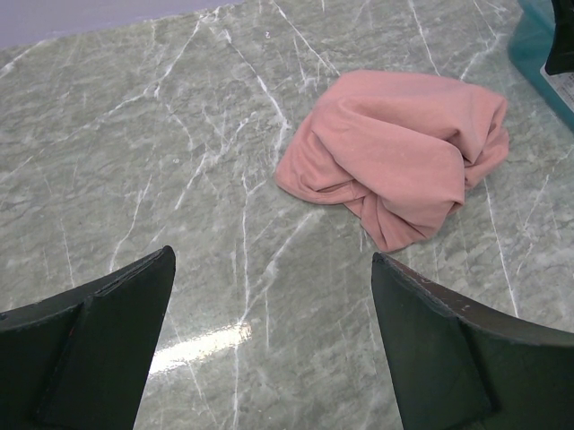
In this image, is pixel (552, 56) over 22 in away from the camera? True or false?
false

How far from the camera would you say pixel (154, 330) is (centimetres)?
12.9 cm

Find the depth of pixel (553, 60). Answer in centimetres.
41.3 cm

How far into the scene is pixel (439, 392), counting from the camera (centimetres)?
8.3 cm

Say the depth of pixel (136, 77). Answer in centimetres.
48.5 cm

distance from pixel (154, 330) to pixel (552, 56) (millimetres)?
516 mm

